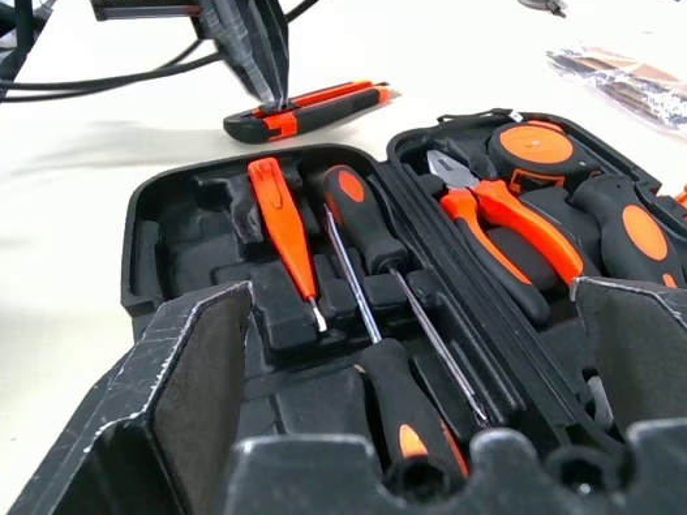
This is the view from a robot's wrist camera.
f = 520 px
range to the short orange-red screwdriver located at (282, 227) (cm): 26.8
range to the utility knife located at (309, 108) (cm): 39.2
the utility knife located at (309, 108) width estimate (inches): 1.1
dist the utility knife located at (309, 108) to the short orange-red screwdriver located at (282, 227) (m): 0.163
